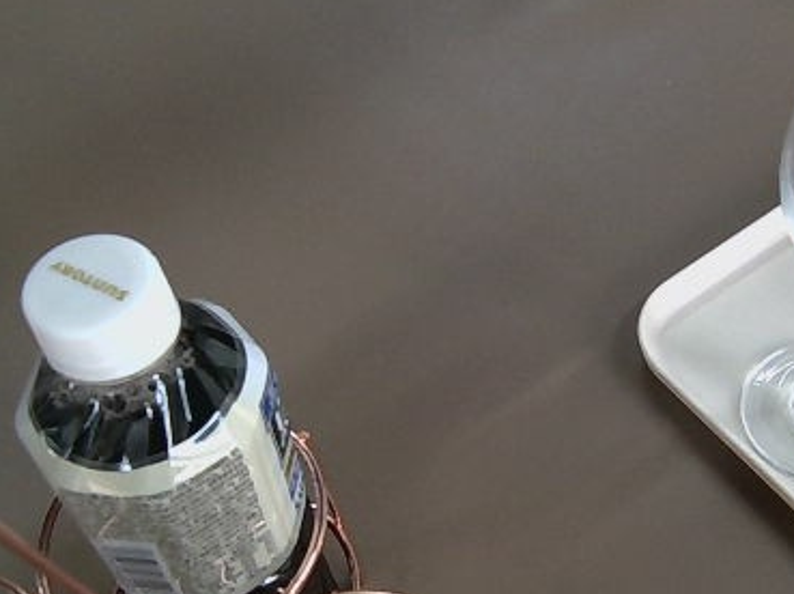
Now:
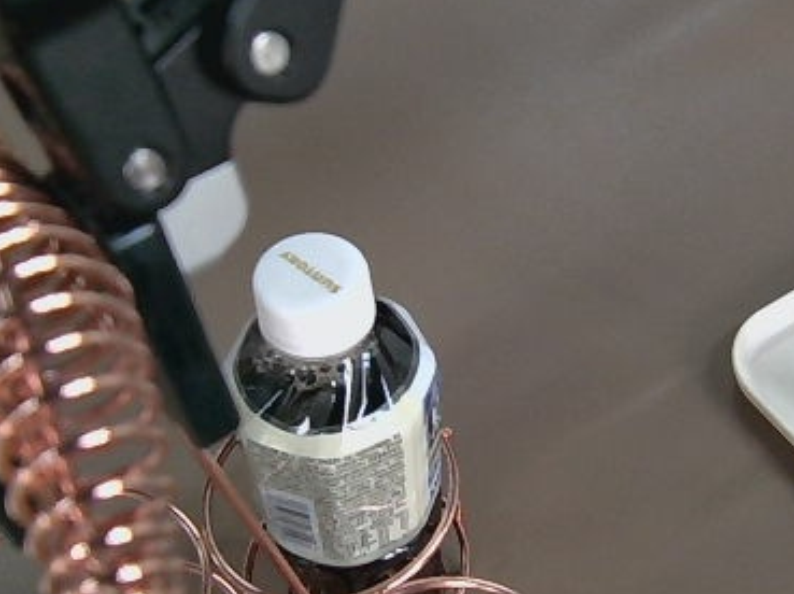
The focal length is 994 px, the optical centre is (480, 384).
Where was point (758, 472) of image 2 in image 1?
[671, 454]
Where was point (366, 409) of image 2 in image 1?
[192, 428]
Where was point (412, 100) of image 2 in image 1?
[291, 74]
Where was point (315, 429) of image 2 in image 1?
[136, 462]
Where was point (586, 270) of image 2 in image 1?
[482, 247]
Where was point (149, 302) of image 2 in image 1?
moved
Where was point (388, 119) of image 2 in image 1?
[266, 96]
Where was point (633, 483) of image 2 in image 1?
[540, 474]
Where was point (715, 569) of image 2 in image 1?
[629, 562]
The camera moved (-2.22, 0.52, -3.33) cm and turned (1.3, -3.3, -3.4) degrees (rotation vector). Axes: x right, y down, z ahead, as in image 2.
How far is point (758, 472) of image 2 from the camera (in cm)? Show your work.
Same point in image 1: (671, 454)
Lens distortion: small
With the camera's turn undone = (671, 454) rotated by (-1.3, 3.3, 3.4) degrees = (726, 491)
Parallax in x = 726 − 758 = -32 px
Pixels from centre = 726 − 480 = 246 px
Depth = (focal length × move right − pixels from centre × move ahead) / parallax = (994 × (-2.22) − 246 × (-3.33)) / (-32) = (-2206.68 − (-819.18)) / (-32) = -1387.5 / (-32) = 43.4 cm
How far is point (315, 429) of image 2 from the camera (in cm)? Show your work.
Same point in image 1: (136, 462)
Lens distortion: small
With the camera's turn undone = (136, 462) rotated by (-1.3, 3.3, 3.4) degrees = (194, 465)
Parallax in x = 194 − 315 = -121 px
Pixels from centre = 194 − 480 = -286 px
Depth = (focal length × move right − pixels from centre × move ahead) / parallax = (994 × (-2.22) − (-286) × (-3.33)) / (-121) = (-2206.68 − 952.38) / (-121) = -3159.06 / (-121) = 26.1 cm
